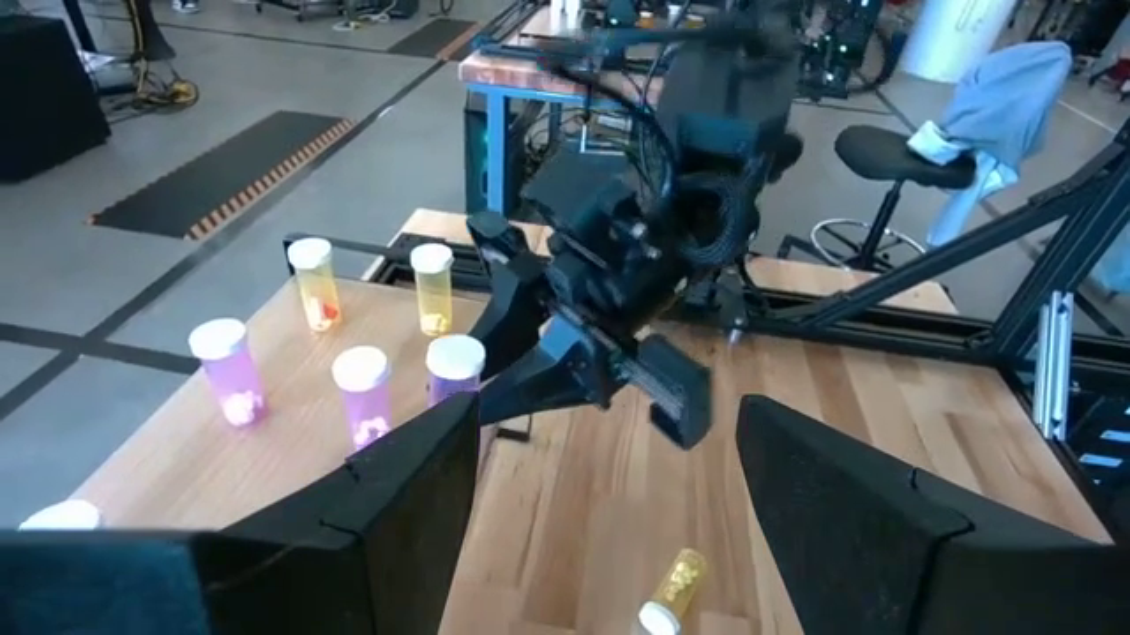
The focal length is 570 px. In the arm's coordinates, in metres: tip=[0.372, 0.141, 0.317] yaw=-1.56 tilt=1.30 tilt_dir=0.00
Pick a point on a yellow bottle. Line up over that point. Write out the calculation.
Yellow bottle: at (433, 256)
Where the gripper would land: below the picture
Offset right in the picture: about -0.094 m
Offset up in the picture: about 0.253 m
Picture right, in the arm's axes = (cos(yaw), sin(yaw)) = (cos(-1.56), sin(-1.56)) = (0.011, -1.000)
Picture up, in the arm's axes = (-sin(yaw), cos(yaw)) = (1.000, 0.011)
Move = offset right * picture right + offset up * picture up = -0.094 * (0.011, -1.000) + 0.253 * (1.000, 0.011) = (0.252, 0.097) m
Goal = tip + move = (0.372, 0.141) + (0.252, 0.097) = (0.624, 0.238) m
Distance to move = sqrt(0.252^2 + 0.097^2) = 0.270 m
Lined up before the move (within 0.02 m)? 0.270 >= 0.02, so no
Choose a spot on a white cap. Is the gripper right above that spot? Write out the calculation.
White cap: at (359, 369)
Where the gripper would land: below the picture
Offset right in the picture: about -0.110 m
Offset up in the picture: about 0.142 m
Picture right, in the arm's axes = (cos(yaw), sin(yaw)) = (cos(-1.56), sin(-1.56)) = (0.011, -1.000)
Picture up, in the arm's axes = (-sin(yaw), cos(yaw)) = (1.000, 0.011)
Move = offset right * picture right + offset up * picture up = -0.110 * (0.011, -1.000) + 0.142 * (1.000, 0.011) = (0.141, 0.112) m
Goal = tip + move = (0.372, 0.141) + (0.141, 0.112) = (0.513, 0.253) m
Distance to move = sqrt(0.141^2 + 0.112^2) = 0.180 m
Lined up (within 0.02 m)? 0.180 >= 0.02, so no
